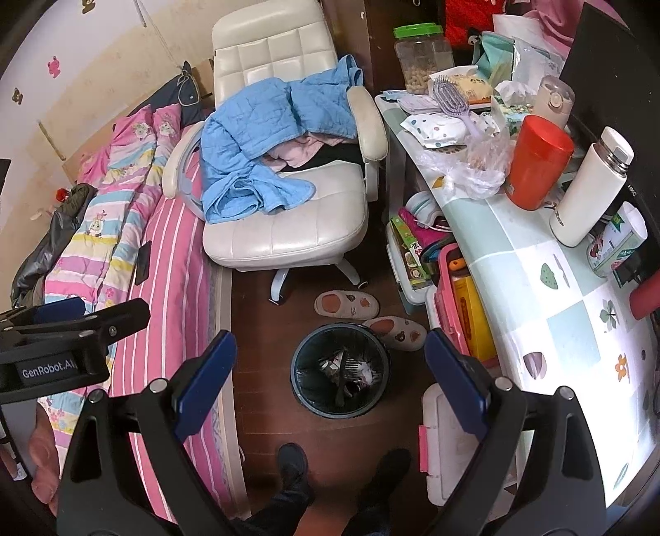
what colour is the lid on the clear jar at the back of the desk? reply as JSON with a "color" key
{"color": "green"}

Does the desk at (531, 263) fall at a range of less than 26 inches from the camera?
yes

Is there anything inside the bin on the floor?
Yes, there's some rubbish in the bin.

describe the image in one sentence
A cluttered bedroom seen from above, with a bed on the left, a cream office chair draped with clothes, a bin and slippers on the floor, a messy desk on the right, and black gripper arms in the foreground.

